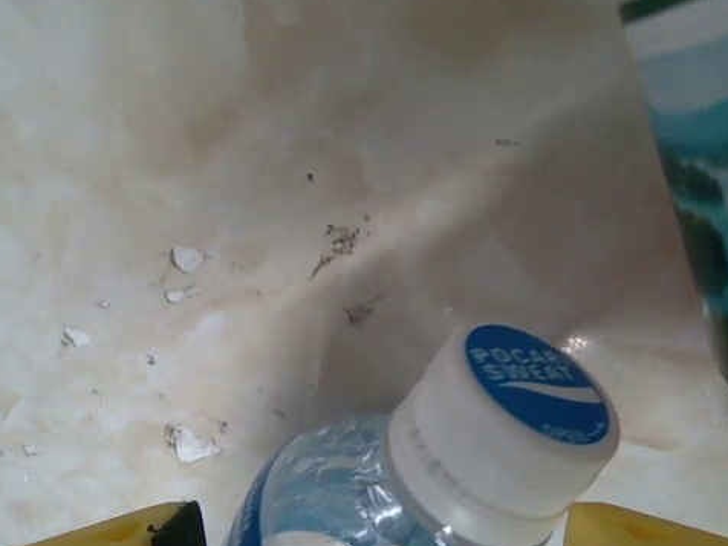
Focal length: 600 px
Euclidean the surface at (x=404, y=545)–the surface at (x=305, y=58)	8.9 centimeters
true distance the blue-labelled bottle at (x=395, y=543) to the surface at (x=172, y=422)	9.0 centimeters
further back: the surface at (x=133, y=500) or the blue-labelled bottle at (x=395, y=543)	the surface at (x=133, y=500)
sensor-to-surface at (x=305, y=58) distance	11.6 centimeters
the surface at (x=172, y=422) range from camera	16.5 centimeters
